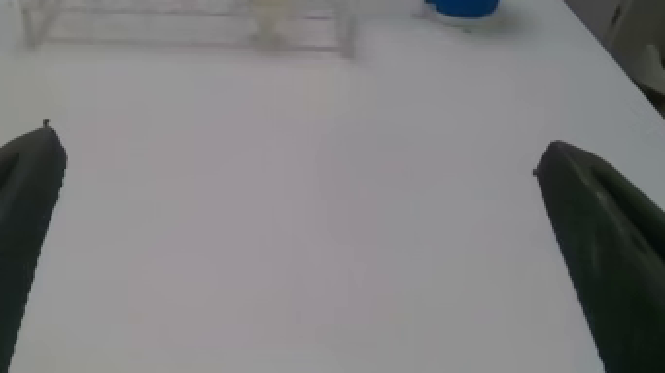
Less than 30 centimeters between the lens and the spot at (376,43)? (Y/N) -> N
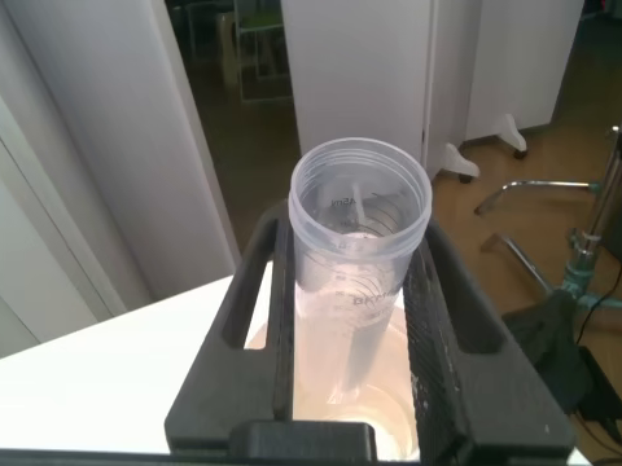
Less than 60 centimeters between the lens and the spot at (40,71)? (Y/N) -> N
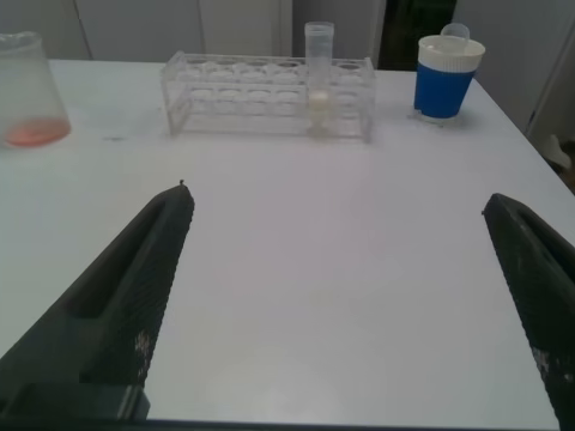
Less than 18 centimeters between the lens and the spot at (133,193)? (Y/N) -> N
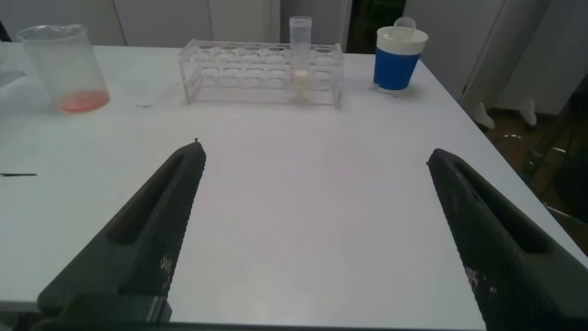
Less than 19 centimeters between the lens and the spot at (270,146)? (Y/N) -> N
